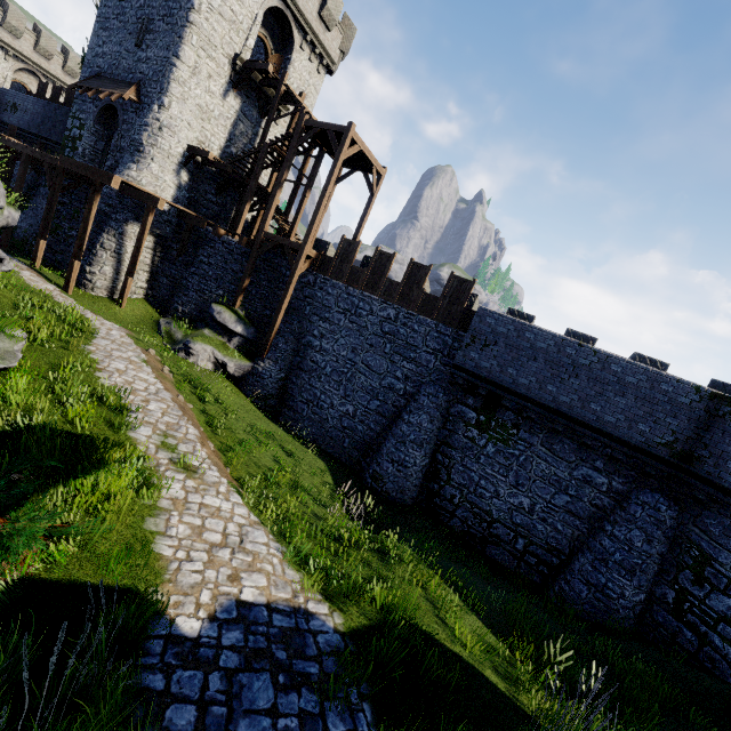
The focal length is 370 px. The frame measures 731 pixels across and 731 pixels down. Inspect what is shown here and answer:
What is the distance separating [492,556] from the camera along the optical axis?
48.0 feet

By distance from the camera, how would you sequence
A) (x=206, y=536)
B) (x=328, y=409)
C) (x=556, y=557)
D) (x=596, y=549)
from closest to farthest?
(x=206, y=536)
(x=596, y=549)
(x=556, y=557)
(x=328, y=409)

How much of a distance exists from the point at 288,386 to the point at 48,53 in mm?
42147

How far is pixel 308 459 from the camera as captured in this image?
15.2 metres

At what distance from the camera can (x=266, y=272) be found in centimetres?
2003

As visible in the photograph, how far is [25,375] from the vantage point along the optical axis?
8.30 metres

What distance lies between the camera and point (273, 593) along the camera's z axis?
5.80 metres

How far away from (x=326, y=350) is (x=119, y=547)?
538 inches

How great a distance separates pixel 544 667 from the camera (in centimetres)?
746

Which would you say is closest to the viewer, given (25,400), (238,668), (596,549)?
(238,668)

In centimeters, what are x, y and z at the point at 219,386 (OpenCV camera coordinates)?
(-659, 96, 1653)

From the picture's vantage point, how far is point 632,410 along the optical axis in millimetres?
12430

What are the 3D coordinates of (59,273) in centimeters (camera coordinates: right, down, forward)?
(-1618, -487, 1936)

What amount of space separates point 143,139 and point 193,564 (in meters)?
22.7

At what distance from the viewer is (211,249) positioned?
20.6 m

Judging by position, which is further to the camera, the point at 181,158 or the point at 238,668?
the point at 181,158

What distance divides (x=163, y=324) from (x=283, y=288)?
21.9ft

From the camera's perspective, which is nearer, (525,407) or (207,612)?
(207,612)

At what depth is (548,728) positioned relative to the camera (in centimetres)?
529

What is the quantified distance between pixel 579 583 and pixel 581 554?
0.98 meters

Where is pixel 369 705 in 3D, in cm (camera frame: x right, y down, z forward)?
(5, 439, 472)

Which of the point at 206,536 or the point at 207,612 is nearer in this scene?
the point at 207,612

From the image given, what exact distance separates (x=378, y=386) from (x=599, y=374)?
28.7 ft
